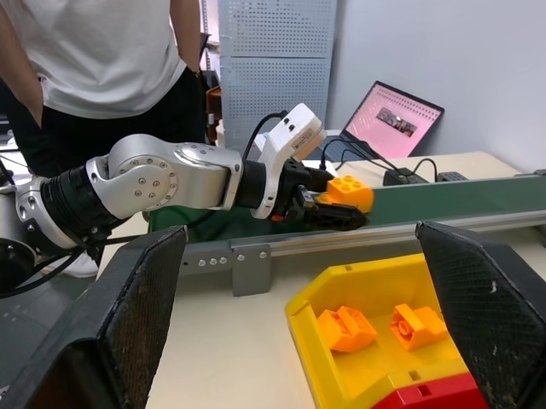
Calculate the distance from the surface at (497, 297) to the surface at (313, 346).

It comes to 24.0 cm.

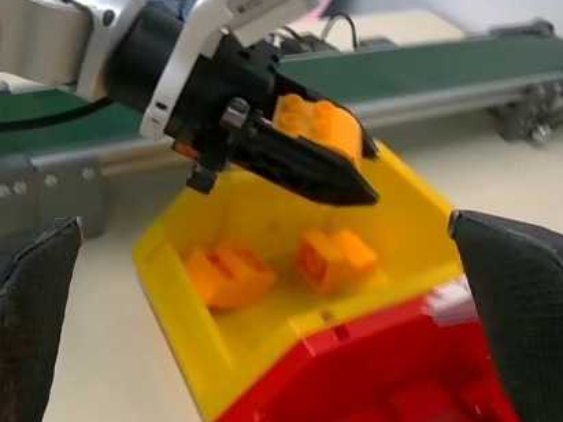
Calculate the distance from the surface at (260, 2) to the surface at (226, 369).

It comes to 16.6 cm.

